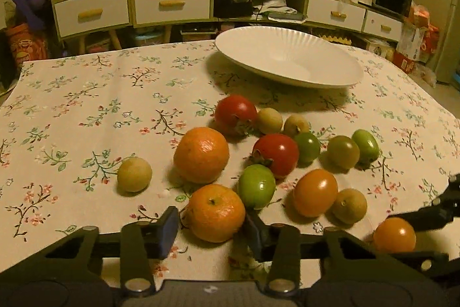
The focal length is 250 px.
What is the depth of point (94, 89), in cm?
28.4
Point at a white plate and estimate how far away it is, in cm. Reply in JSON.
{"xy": [283, 77], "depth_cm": 23.3}
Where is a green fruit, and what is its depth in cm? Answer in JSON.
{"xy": [257, 185], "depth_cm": 16.0}
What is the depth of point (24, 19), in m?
0.828
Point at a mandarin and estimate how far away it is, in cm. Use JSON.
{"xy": [214, 213], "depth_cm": 14.1}
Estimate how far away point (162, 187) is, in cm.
18.4
